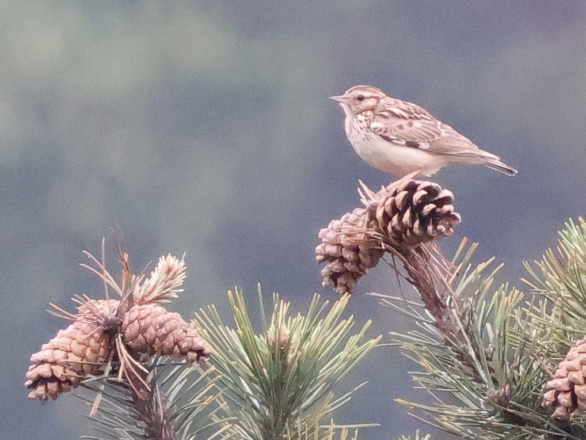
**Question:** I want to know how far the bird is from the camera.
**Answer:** It's roughly 0.88 m from the lens.

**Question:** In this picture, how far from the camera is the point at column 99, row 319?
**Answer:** It's 0.58 m away.

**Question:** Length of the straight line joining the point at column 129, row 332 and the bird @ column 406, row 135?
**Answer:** approx 0.35 m

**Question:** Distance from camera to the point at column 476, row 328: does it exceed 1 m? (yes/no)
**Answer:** No

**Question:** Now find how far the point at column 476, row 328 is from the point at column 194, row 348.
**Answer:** I'd say 0.15 m.

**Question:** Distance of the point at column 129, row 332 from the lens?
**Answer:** About 0.57 m.

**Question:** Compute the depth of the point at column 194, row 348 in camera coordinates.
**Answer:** 0.57 m from the camera.

